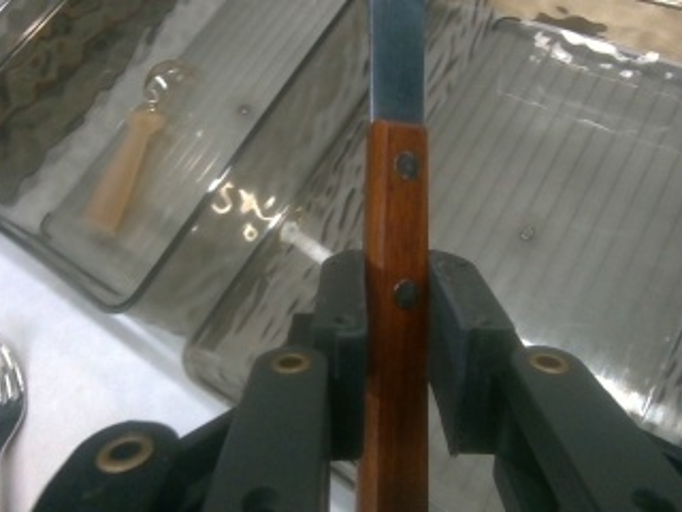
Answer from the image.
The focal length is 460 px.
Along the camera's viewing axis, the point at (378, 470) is 3.2 in out.
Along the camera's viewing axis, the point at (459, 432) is 2.8 in out.
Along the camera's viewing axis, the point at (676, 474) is 1.8 in out.
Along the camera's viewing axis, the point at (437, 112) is 10.3 in out.
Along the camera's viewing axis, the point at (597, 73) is 9.9 in out.
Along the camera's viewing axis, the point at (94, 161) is 11.8 in out.
